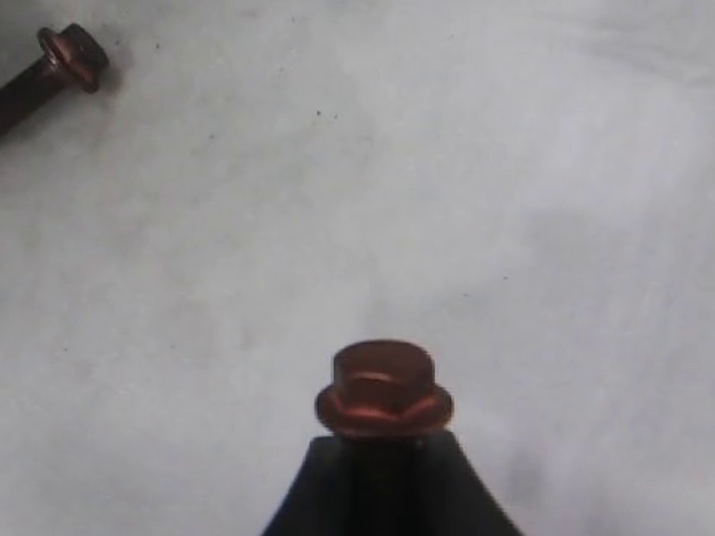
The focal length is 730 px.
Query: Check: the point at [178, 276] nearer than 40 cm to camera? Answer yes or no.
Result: yes
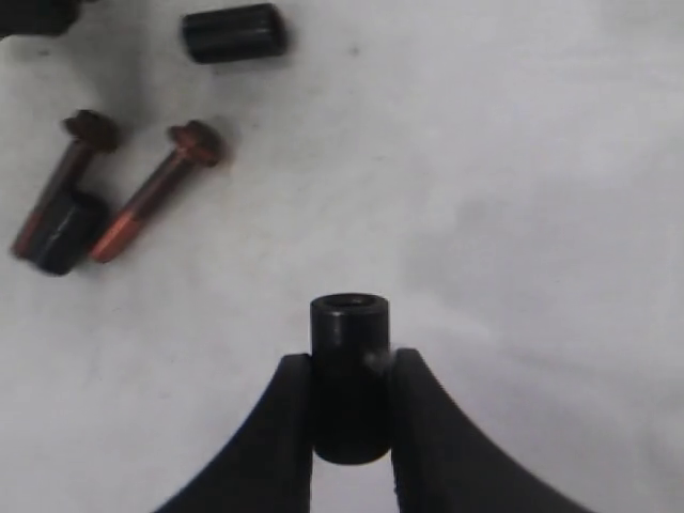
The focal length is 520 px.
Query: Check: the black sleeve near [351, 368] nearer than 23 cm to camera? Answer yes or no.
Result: yes
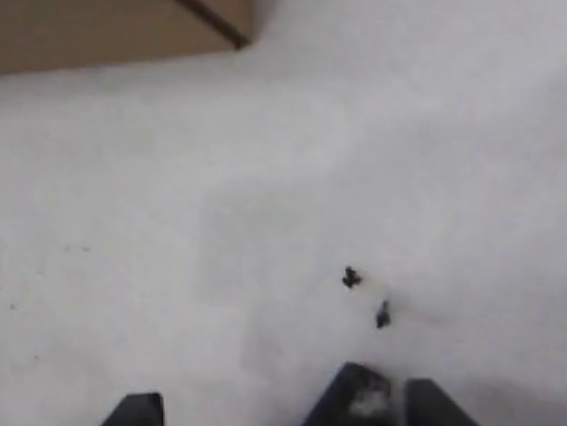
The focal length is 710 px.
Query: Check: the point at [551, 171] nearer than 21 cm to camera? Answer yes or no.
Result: yes
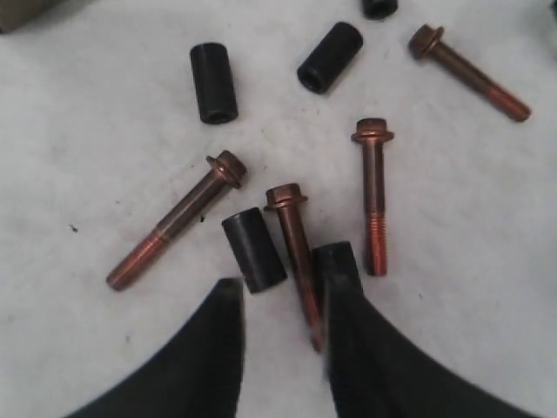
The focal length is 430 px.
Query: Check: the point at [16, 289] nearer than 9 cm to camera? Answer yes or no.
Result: no
